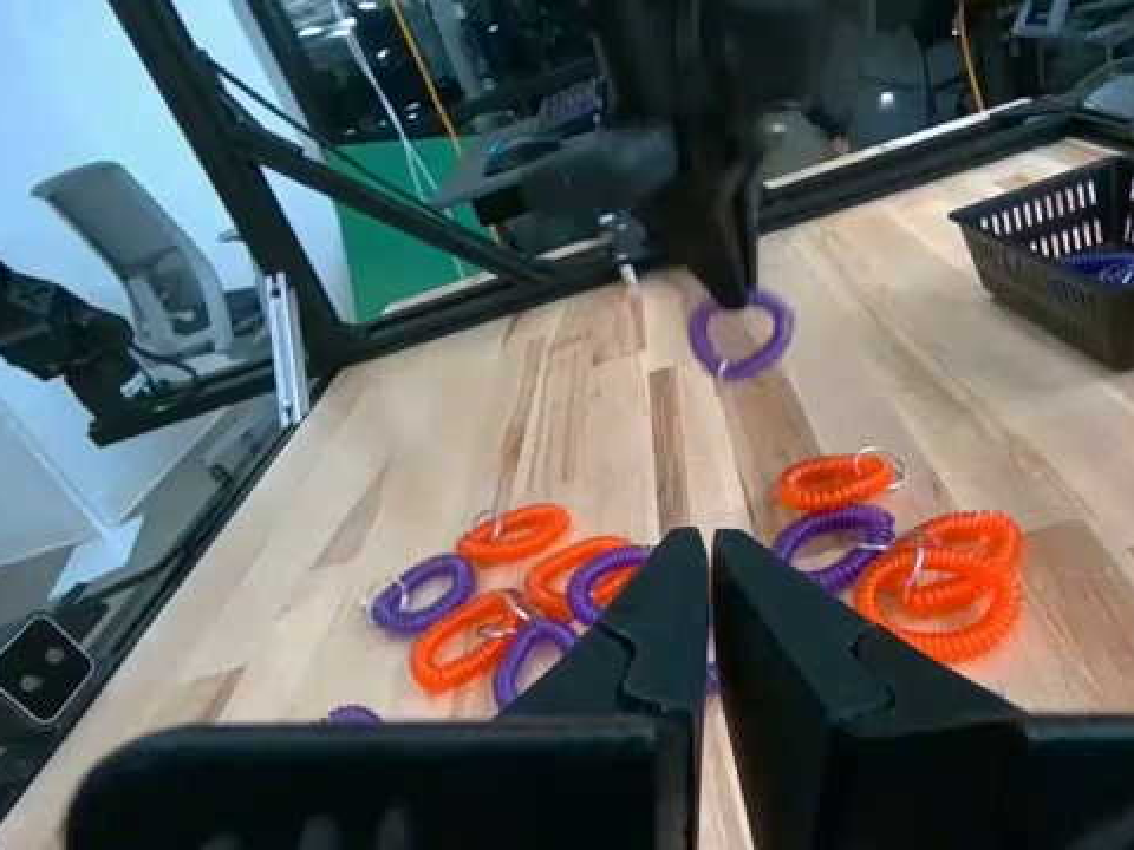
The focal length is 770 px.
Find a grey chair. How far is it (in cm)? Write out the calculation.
Position in the image: (135, 260)
Edges: (118, 282), (186, 235)
Size in pixels = √((186 − 118)² + (282 − 235)²) = 83 px
Real size ≈ 27.9 cm
Depth = focal length × real size / size in pixels = 770 × 27.9 / 83 = 258.8 cm
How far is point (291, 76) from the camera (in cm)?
247.3
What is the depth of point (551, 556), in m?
0.376
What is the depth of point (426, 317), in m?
0.781
